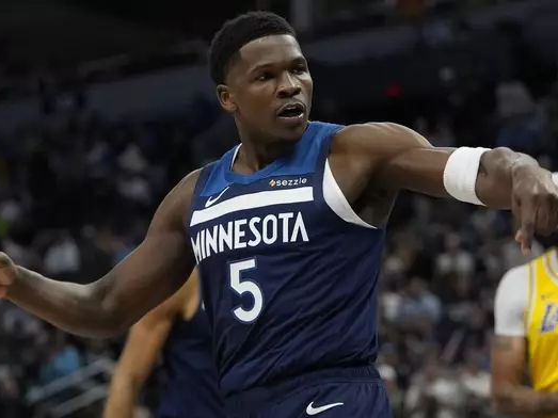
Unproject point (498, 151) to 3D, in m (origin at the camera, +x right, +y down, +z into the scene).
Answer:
(0.53, -0.14, 5.37)

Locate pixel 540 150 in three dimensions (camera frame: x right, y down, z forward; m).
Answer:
(2.69, -0.60, 22.78)

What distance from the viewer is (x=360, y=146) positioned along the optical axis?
6.00 metres

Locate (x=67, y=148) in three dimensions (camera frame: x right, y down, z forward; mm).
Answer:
(-3239, -924, 33925)

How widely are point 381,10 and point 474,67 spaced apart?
198 inches

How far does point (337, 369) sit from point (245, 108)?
0.87 meters

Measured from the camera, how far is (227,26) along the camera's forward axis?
6589mm

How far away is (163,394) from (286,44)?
9.77ft

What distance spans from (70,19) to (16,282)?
114 feet

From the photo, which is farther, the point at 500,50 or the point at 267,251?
the point at 500,50

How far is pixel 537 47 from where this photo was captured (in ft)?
86.3

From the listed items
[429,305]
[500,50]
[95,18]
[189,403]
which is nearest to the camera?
[189,403]

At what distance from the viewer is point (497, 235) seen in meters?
20.8

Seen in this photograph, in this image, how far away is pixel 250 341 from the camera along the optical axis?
20.0 feet

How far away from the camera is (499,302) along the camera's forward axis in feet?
30.2

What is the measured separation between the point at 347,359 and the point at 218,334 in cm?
51

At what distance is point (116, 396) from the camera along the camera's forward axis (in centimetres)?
881

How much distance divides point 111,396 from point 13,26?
3320 cm

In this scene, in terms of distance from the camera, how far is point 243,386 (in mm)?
6121

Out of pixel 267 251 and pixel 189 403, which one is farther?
pixel 189 403

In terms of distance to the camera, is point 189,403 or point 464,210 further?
point 464,210

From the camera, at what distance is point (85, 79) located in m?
35.8

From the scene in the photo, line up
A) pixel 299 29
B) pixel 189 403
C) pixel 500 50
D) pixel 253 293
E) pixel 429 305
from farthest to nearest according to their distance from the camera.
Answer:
pixel 299 29, pixel 500 50, pixel 429 305, pixel 189 403, pixel 253 293
